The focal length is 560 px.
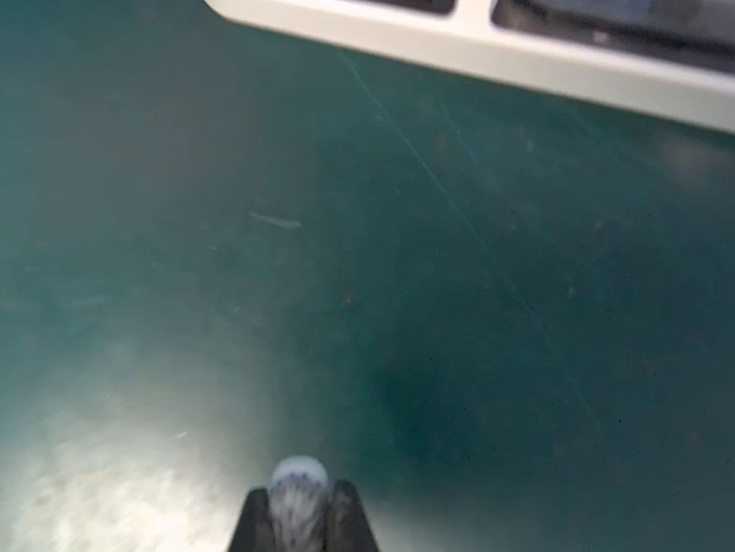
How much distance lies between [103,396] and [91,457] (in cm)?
1.4

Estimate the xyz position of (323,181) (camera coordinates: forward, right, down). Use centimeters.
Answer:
(14.1, -1.2, -2.3)

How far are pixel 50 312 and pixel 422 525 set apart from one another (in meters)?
0.106

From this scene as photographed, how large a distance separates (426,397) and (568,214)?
54mm

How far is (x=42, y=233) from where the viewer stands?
0.137 m

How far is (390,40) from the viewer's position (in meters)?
0.131

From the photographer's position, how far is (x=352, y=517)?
89 mm

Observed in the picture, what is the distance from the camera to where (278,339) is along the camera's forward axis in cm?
14.1

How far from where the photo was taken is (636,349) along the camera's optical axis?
0.477ft

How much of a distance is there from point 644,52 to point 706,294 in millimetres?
56

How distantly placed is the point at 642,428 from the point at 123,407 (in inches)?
4.94

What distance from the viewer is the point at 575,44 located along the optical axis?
0.128m

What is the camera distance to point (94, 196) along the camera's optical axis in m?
0.137

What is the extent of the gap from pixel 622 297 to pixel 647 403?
0.023 meters

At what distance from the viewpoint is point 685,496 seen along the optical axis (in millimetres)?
146

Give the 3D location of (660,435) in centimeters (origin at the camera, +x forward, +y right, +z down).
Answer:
(14.6, 6.6, 3.3)

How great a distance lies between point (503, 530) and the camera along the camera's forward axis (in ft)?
0.472

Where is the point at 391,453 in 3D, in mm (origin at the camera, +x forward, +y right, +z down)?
(142, 5, 39)
